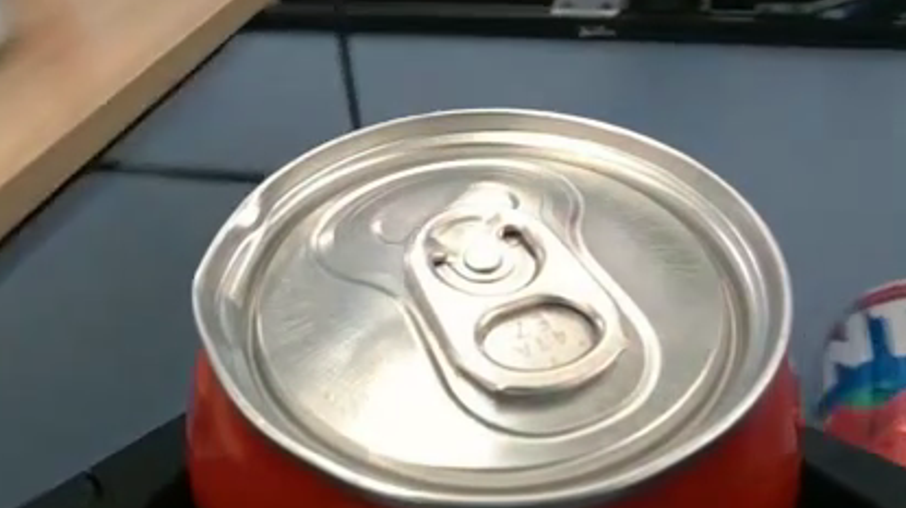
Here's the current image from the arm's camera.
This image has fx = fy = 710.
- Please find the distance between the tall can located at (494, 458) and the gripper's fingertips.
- The gap between the jaw tips and the tall can located at (494, 458) is about 5.3 centimetres.
